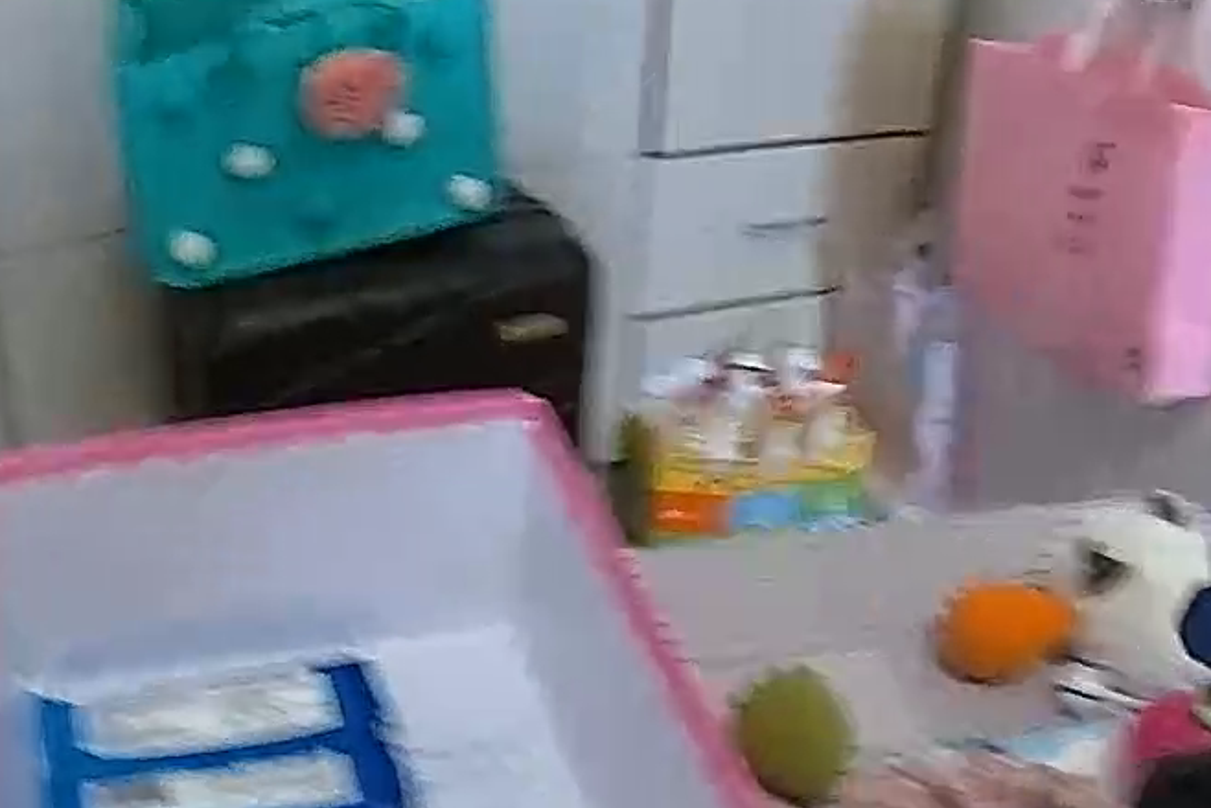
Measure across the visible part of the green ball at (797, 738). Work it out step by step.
True size ≈ 4.6 cm
Endpoints: (758, 682), (834, 790)
Apparent size = √((834 − 758)² + (790 − 682)²) = 132 px
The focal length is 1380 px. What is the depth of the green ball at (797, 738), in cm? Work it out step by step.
Depth = focal length × true size / apparent size = 1380 × 4.6 / 132 = 48.1 cm
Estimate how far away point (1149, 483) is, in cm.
117.4
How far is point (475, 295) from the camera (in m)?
1.03
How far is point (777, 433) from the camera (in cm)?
141.2
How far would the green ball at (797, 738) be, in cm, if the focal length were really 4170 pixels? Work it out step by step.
Depth = focal length × true size / apparent size = 4170 × 4.6 / 132 = 145.3 cm
